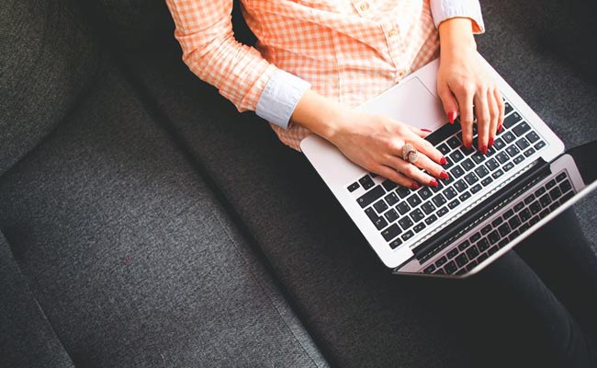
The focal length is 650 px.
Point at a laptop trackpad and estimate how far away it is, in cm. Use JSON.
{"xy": [409, 105], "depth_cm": 94.7}
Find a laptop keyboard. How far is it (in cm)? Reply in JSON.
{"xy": [452, 190], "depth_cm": 90.2}
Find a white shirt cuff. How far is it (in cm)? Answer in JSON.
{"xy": [280, 97], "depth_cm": 93.5}
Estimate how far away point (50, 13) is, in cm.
98.0
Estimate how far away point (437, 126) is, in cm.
94.0
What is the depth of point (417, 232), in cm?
88.5
